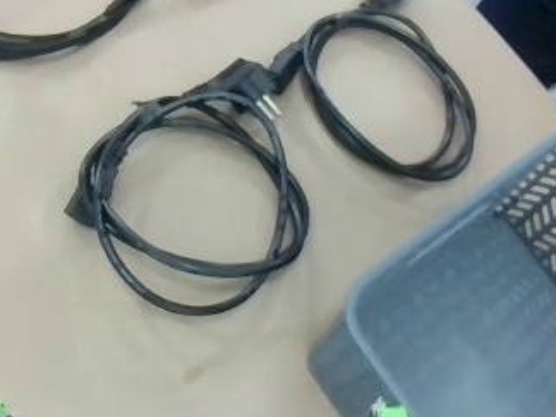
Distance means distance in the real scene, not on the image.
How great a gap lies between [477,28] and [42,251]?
0.434 metres

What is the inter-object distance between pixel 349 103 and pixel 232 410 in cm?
25.6

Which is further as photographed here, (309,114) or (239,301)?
(309,114)

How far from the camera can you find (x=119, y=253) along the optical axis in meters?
0.414

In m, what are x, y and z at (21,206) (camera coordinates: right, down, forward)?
(-0.181, -0.003, 0.415)

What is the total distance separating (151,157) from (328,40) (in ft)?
0.610

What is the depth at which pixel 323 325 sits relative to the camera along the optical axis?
1.375 feet

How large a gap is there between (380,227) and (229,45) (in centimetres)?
19.2

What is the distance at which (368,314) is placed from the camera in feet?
1.385

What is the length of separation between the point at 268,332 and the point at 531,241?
0.722 ft

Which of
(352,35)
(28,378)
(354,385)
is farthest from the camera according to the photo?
(352,35)

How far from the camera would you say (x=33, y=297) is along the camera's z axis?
15.40 inches

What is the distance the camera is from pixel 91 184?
1.291 ft

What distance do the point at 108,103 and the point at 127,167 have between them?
0.189 ft

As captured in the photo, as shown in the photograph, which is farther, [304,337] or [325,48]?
[325,48]

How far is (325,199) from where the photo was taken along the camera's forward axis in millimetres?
457

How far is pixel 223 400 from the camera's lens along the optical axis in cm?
38.7

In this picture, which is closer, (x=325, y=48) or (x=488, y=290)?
(x=488, y=290)

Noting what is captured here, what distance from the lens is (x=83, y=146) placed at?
0.442 m

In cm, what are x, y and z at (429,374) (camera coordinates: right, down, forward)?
(10.6, 11.4, 41.3)

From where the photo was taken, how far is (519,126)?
520mm

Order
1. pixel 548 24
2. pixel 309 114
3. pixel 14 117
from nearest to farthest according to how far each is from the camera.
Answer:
pixel 14 117, pixel 309 114, pixel 548 24

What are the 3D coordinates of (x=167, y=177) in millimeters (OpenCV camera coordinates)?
(-79, -23, 442)
